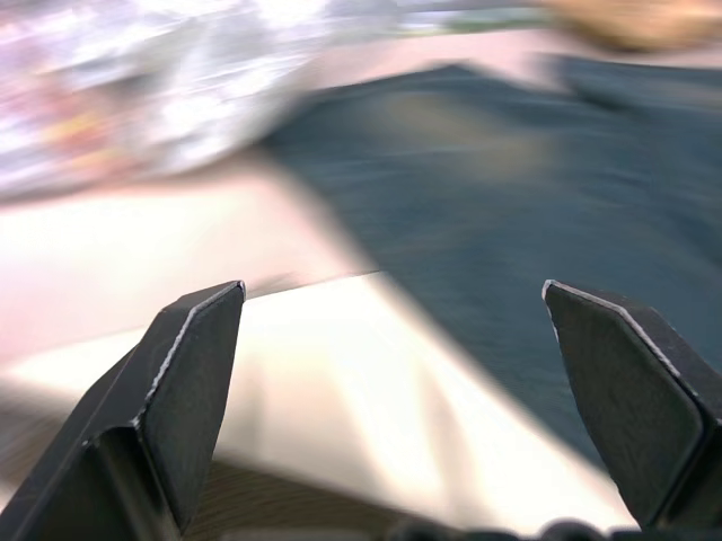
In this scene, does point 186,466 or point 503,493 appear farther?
point 503,493

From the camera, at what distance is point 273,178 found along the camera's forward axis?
290 mm

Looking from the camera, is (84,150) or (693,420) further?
(84,150)

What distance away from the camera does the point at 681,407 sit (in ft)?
0.202

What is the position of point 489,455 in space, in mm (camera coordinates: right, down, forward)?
(47, 70, 159)

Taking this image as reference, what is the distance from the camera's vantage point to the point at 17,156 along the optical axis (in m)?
0.235

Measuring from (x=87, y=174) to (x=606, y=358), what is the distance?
0.275 metres

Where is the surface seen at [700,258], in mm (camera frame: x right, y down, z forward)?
(183, -2, 235)

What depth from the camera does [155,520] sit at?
0.208ft

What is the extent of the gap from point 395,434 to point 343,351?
44 millimetres

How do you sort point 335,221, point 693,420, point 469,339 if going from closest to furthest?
point 693,420 → point 469,339 → point 335,221

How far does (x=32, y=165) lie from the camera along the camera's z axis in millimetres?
241

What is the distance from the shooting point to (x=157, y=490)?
0.063 m

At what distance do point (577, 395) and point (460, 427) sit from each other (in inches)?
3.38

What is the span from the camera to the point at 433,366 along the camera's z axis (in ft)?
0.615

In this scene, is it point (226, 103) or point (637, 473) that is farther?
point (226, 103)

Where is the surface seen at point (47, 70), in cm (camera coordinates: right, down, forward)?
(-16.4, -10.1, 23.1)

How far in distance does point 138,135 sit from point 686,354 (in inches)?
10.27

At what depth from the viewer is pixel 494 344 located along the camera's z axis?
193 mm

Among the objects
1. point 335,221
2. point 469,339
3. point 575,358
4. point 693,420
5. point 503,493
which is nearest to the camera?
point 693,420

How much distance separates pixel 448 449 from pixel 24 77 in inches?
10.76

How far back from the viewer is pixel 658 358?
67mm
